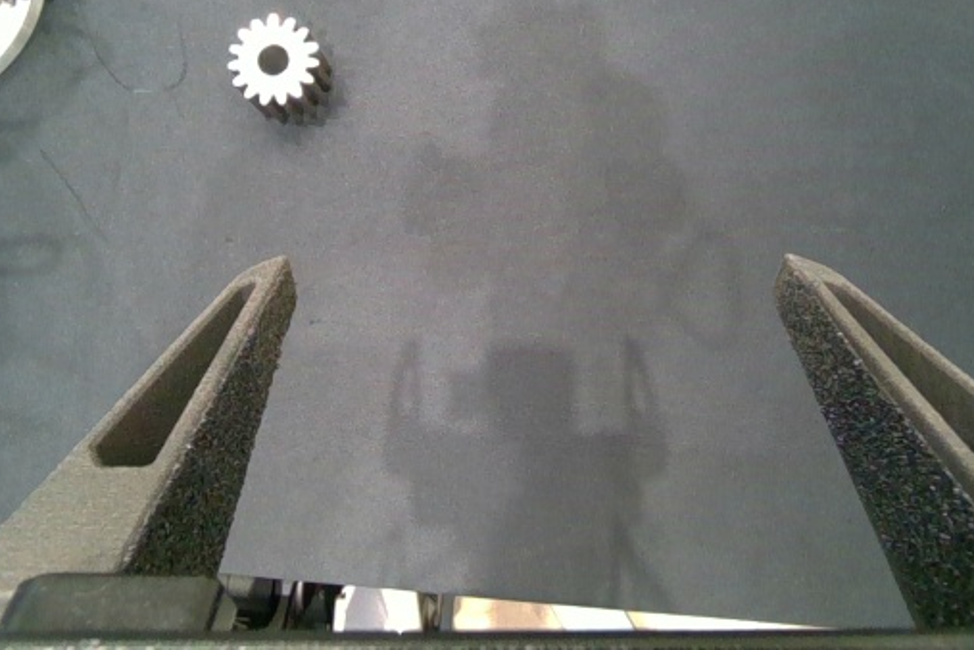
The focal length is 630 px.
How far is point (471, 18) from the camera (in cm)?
30.8
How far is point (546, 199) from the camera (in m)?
0.302
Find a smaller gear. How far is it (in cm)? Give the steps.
Pixel: (283, 74)
Opposite edges: (244, 93), (317, 48)
Span in pixels = sqrt((317 - 244)^2 + (93 - 48)^2) = 86 px
Physical span: about 3.9 cm
Depth = focal length * physical span / span in pixels = 630 * 3.9 / 86 = 28.6 cm
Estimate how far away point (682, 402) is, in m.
0.296
